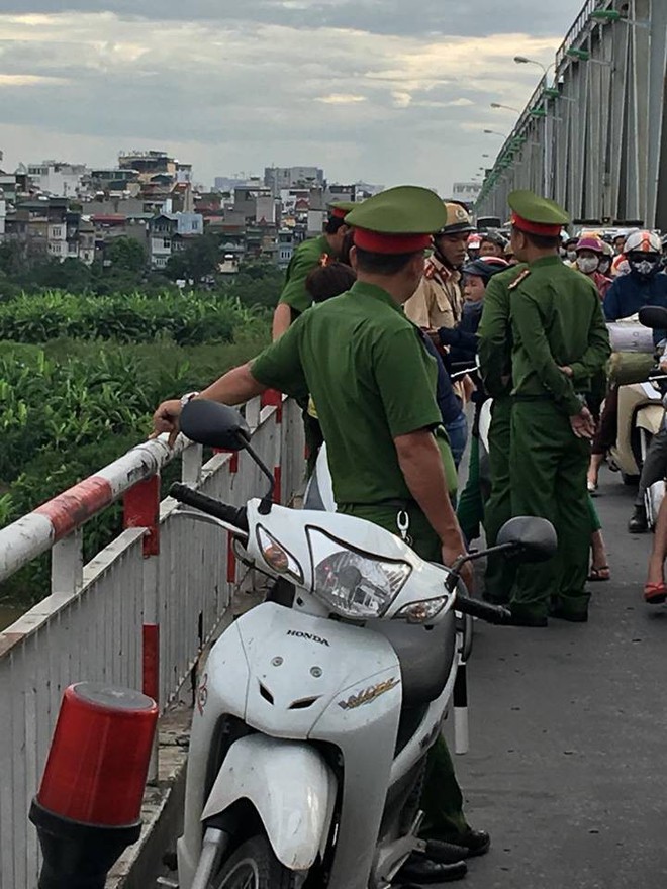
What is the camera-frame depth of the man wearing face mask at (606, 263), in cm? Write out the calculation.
Edges: (606, 242), (606, 277)
True size across the line of sight ~ 31.0 cm
Apparent size = 277 - 242 = 35 px
Focal length ~ 1850 px
Distance = focal length * true size / apparent size = 1850 * 31.0 / 35 = 1638.6 cm
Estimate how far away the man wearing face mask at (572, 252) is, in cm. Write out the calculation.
Edges: (572, 237), (570, 266)
True size across the line of sight ~ 27.4 cm
Apparent size = sqrt((572 - 570)**2 + (266 - 237)**2) = 29 px
Distance = focal length * true size / apparent size = 1850 * 27.4 / 29 = 1747.9 cm
